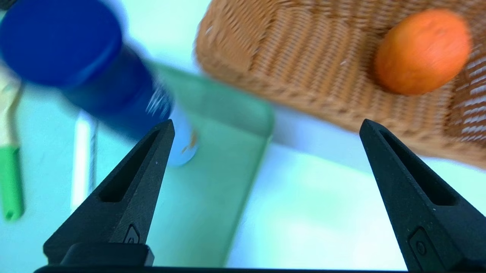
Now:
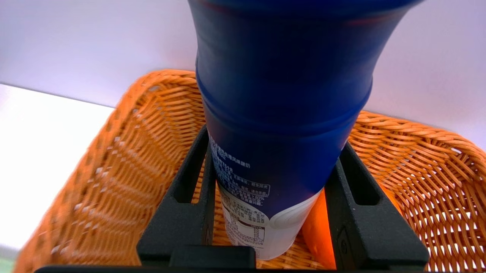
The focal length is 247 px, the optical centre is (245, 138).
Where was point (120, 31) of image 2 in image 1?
out of view
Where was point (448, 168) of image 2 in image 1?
out of view
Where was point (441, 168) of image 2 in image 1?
out of view
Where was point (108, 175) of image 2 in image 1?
out of view
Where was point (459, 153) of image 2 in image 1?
out of view
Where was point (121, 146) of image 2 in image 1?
out of view
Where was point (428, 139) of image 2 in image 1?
out of view
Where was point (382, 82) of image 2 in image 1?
out of view
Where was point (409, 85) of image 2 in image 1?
out of view
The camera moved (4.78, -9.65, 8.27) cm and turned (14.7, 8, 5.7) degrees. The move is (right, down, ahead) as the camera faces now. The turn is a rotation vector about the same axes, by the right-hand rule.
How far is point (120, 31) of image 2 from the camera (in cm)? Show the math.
Same point in image 1: out of view, so can't triangulate
Estimated depth ≈ 19.7 cm
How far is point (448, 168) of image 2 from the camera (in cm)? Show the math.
Same point in image 1: out of view, so can't triangulate
Estimated depth ≈ 21.0 cm
